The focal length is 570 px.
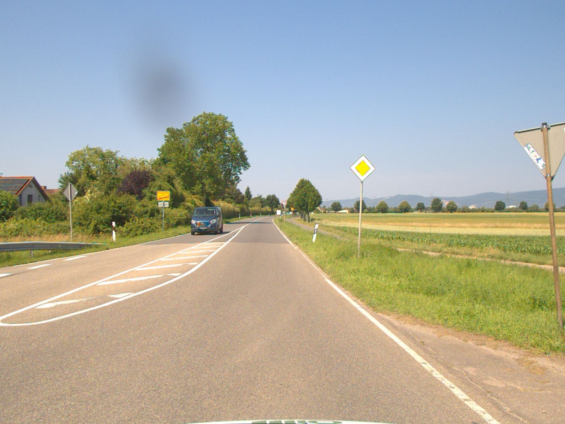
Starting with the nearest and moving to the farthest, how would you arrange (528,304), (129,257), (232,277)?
(528,304)
(232,277)
(129,257)

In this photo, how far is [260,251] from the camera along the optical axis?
22.5 m

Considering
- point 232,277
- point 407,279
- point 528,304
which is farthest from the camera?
point 232,277

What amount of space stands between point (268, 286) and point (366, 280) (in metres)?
2.09

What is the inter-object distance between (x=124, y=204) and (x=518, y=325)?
42.4m

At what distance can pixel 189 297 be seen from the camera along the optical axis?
1014cm

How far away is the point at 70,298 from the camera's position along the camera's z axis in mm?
10196

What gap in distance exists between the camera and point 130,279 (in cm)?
1306

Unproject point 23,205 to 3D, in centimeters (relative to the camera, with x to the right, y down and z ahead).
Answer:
(-3185, -80, 6919)

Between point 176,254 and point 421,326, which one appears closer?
point 421,326

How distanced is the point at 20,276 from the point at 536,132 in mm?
12620

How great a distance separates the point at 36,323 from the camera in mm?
7865

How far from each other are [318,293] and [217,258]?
8370mm

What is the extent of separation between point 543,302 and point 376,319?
16.3ft

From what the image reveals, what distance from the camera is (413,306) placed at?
29.6ft

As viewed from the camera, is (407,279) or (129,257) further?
(129,257)

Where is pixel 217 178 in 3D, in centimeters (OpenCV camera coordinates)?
(-869, -430, 7627)

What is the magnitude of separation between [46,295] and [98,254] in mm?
11863

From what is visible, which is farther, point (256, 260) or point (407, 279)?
point (256, 260)

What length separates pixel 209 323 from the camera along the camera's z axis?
776 cm

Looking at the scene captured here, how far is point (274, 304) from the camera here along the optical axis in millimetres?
9410

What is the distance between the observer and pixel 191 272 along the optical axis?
47.2 ft

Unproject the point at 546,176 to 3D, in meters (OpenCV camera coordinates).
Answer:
(3.65, -0.47, 7.98)
